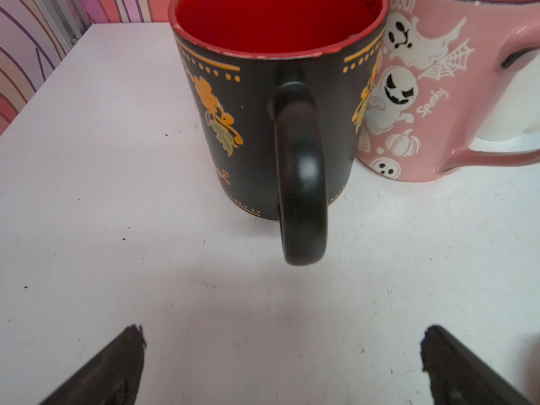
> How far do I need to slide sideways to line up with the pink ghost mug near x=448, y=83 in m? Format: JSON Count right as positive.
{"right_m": 0.083}
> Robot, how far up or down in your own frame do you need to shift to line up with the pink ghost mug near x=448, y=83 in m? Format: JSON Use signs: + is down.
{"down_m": -0.064}
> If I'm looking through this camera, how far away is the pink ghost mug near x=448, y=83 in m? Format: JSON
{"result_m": 0.144}
